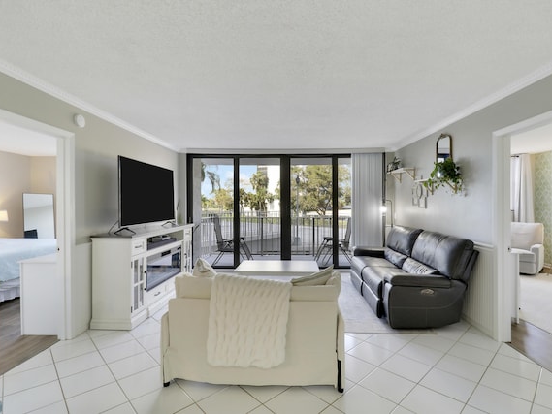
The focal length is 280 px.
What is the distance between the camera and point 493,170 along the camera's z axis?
2.76m

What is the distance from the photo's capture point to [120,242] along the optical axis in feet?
10.2

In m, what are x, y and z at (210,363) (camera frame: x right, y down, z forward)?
(-0.47, 1.11, 2.02)

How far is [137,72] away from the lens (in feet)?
7.42

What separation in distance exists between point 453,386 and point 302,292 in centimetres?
133

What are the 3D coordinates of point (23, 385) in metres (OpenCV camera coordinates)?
(-1.86, 1.32, 2.15)

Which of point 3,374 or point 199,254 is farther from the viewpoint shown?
point 199,254

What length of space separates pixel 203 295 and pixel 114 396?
91cm

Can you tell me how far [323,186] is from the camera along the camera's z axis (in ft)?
18.1

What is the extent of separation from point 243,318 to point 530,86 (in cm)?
301

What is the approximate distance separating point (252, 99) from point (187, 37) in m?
1.09

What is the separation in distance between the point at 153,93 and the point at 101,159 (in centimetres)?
119

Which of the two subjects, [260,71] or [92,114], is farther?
[92,114]

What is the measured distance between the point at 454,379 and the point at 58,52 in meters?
3.75

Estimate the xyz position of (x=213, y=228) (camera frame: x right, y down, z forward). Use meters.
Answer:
(-1.25, 0.43, 5.77)

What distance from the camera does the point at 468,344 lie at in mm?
2646

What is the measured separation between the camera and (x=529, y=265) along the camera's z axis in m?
4.90

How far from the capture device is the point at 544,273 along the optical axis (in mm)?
5029

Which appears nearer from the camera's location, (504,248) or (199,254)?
(504,248)

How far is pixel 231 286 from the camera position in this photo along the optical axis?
2015 mm

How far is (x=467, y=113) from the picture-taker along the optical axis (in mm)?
3096

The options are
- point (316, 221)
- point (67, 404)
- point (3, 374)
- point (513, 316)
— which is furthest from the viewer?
point (316, 221)

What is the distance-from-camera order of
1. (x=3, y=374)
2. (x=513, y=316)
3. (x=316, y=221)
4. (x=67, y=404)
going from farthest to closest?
(x=316, y=221), (x=513, y=316), (x=3, y=374), (x=67, y=404)
